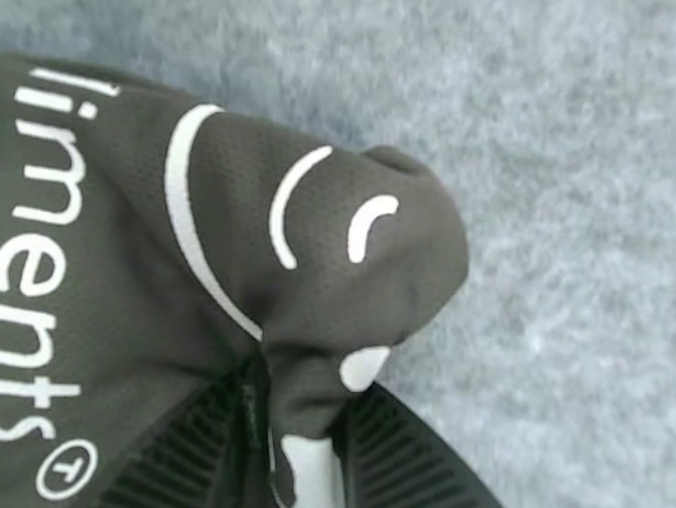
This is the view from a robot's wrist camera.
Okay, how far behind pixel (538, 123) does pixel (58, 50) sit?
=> 2.3 cm
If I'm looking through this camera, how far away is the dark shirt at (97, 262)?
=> 12.6 cm
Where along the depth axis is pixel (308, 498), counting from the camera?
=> 11.0 cm
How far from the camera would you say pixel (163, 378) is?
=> 12.8 cm
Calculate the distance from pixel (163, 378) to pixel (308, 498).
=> 4.2 cm
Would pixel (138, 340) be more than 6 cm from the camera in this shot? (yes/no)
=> yes
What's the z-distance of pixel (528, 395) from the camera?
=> 12.7 cm
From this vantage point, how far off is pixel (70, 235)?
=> 12.6 cm
